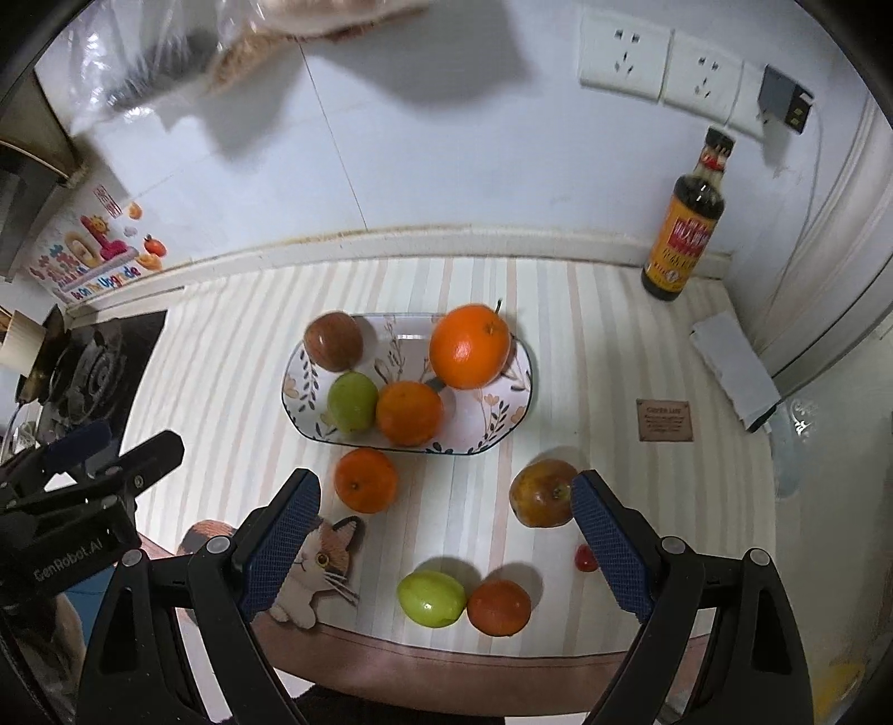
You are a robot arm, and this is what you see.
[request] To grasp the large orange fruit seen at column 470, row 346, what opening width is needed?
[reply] 3.2 inches
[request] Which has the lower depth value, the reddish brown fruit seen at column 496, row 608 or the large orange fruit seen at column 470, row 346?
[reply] the reddish brown fruit
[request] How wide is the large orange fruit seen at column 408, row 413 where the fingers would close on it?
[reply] 2.4 inches
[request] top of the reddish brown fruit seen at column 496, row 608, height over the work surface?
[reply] 1.9 inches
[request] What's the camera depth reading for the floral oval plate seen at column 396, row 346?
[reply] 15.5 inches
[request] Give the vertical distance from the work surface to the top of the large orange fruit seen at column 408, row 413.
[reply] 2.3 inches
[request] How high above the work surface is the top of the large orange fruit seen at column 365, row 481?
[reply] 1.9 inches
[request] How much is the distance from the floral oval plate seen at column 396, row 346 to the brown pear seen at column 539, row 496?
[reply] 9.0 inches
